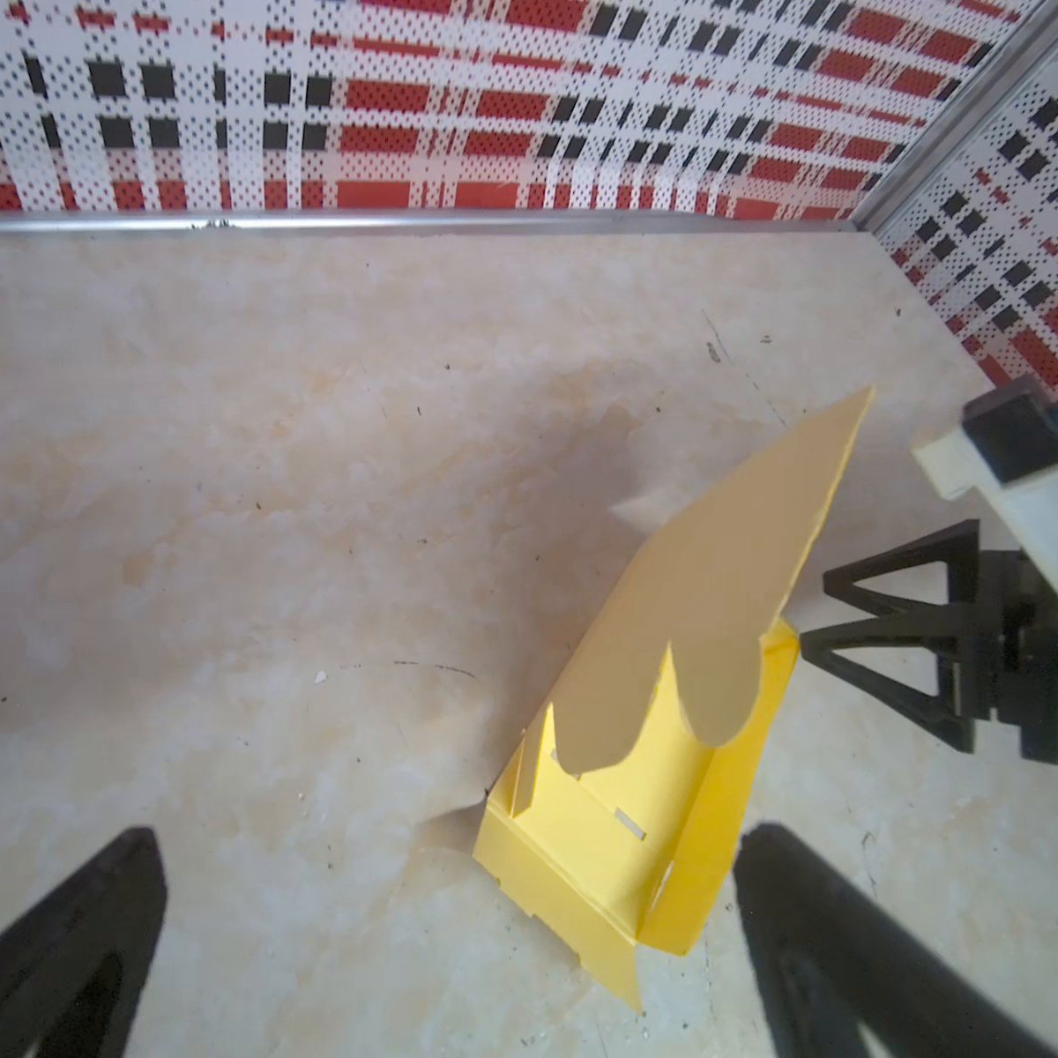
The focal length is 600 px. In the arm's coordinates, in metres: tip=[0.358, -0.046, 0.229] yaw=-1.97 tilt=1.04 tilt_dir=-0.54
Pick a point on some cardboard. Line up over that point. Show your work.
Cardboard: pixel (608, 839)
Spot straight below the gripper: (330, 905)
Gap right in the picture: about 0.145 m
Gap up in the picture: about 0.029 m
Picture right, in the arm's axes = (cos(yaw), sin(yaw)) = (cos(-1.97), sin(-1.97)) = (-0.389, -0.921)
Picture up, in the arm's axes = (-sin(yaw), cos(yaw)) = (0.921, -0.389)
Move = gap right * picture right + gap up * picture up = 0.145 * (-0.389, -0.921) + 0.029 * (0.921, -0.389) = (-0.030, -0.145) m
Goal = tip + move = (0.358, -0.046) + (-0.030, -0.145) = (0.328, -0.191) m
Length of the move = sqrt((-0.030)^2 + (-0.145)^2) = 0.148 m
Lined up to begin with (within 0.02 m)? 0.148 >= 0.02, so no
